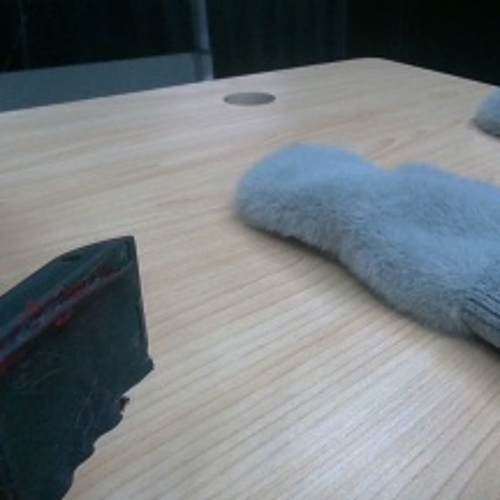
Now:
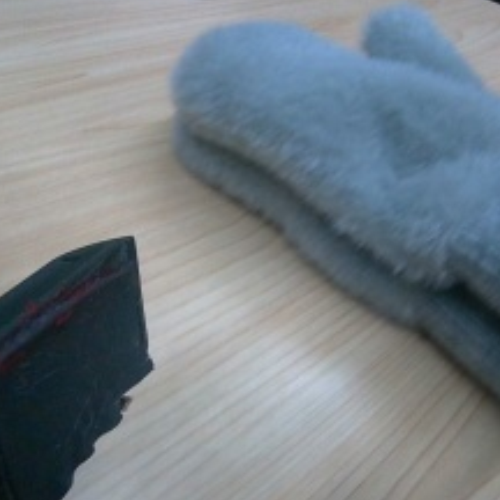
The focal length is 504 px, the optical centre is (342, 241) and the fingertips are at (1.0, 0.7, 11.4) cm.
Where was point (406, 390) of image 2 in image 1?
[462, 387]
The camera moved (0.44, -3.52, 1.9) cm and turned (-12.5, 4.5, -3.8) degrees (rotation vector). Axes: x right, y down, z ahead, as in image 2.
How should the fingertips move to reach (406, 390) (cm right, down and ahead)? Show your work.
In image 1: (462, 387)
Lens distortion: small
With the camera's turn undone = (462, 387) rotated by (12.5, -4.5, 3.8) degrees = (411, 278)
Disparity in y = 278 - 390 = -112 px
Pixels from centre = 278 - 241 = 37 px
Depth = (focal length × move down - pixels from centre × move ahead) / disparity = (504 × (-3.52) - 37 × 1.9) / (-112) = (-1774.08 - 70.3) / (-112) = -1844.38 / (-112) = 16.5 cm
Right of the camera = (x - centre x) × depth / focal length = (406 - 342) × 16.5 / 504 = 2.1 cm
Down from the camera = (y - centre y) × depth / focal length = (390 - 241) × 16.5 / 504 = 4.9 cm
From the fingertips = (right, down, depth) - fingertips = (2.1, 4.9, 16.5) - (1.0, 0.7, 11.4) = (1.1, 4.2, 5.1) cm
Would closing now pinch that exact spot? no
